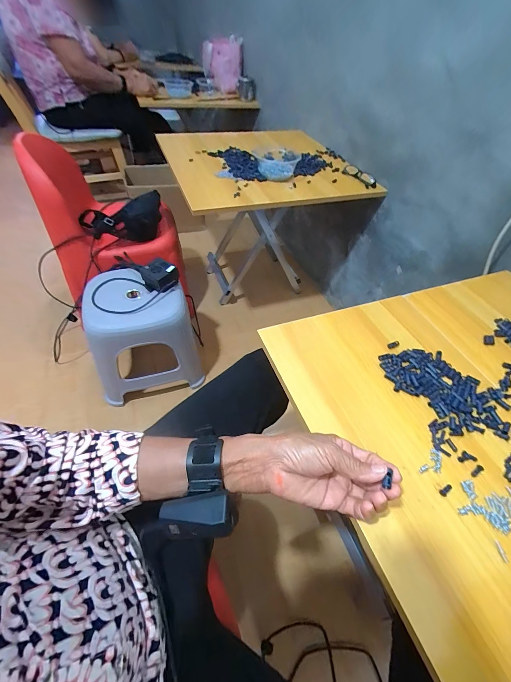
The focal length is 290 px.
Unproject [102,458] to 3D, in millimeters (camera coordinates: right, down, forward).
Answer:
(-155, 119, 293)

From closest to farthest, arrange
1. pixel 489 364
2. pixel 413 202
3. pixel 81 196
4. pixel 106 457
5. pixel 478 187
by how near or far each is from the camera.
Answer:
pixel 106 457 → pixel 489 364 → pixel 478 187 → pixel 413 202 → pixel 81 196

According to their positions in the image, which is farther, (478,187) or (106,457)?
(478,187)

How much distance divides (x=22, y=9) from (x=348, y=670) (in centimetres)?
236.9

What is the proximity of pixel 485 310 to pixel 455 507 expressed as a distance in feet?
1.262

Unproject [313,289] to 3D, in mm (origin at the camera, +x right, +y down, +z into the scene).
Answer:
(258, -229, 1275)

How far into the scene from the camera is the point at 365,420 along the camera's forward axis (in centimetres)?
38.2

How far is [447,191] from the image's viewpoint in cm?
74.3

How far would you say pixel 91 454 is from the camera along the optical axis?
294 mm

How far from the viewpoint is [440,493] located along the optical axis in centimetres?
32.4

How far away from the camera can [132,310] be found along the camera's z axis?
74.9 cm

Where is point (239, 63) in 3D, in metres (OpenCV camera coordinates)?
(-0.093, -1.650, 1.721)

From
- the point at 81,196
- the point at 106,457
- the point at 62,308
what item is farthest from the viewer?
the point at 62,308

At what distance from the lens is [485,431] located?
0.377 m

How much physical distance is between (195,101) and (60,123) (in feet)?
2.258

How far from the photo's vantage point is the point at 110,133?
1.445 metres

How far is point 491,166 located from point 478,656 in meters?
0.839

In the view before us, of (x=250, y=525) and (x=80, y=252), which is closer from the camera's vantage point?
(x=250, y=525)

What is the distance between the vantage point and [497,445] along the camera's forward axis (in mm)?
365

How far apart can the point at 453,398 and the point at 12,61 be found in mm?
2206

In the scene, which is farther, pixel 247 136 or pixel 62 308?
pixel 62 308

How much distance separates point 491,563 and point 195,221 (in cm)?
160.8

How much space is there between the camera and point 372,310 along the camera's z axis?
509 mm
